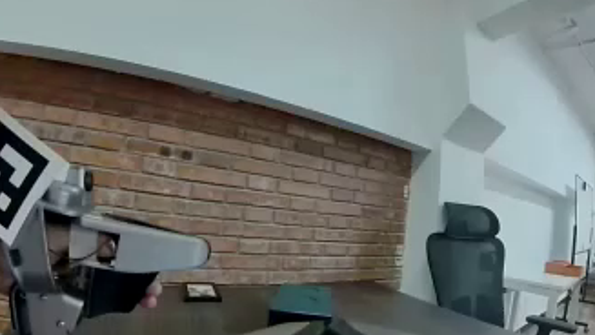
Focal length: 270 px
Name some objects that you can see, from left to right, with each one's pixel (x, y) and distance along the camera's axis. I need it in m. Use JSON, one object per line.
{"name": "black office chair", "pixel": [466, 259], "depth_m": 1.152}
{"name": "white table", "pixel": [554, 286], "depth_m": 1.291}

